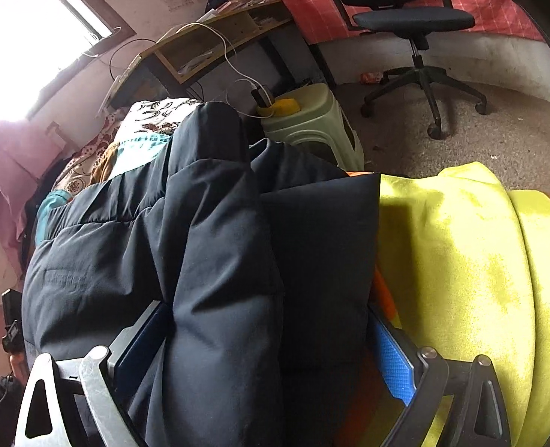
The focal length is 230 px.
Ranking the surface at (x=212, y=282) and the wooden desk @ (x=207, y=49) by distance from the camera, which comes out farther? Answer in a sentence.
Answer:
Of the surface at (x=212, y=282) and the wooden desk @ (x=207, y=49), the camera is farther from the wooden desk @ (x=207, y=49).
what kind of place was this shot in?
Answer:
a cluttered room in a home
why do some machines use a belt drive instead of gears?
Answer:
Belts run quieter, absorb shock and can span longer distances between shafts without lubrication.
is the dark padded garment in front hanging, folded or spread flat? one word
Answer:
folded
How much more distant from the viewpoint is the green plastic stool @ (x=312, y=120) than the jacket @ (x=211, y=262)? Answer in a sentence.
Answer:
In this image, the green plastic stool @ (x=312, y=120) is behind the jacket @ (x=211, y=262) by roughly 508 mm.
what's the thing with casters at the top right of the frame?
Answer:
black office swivel chair
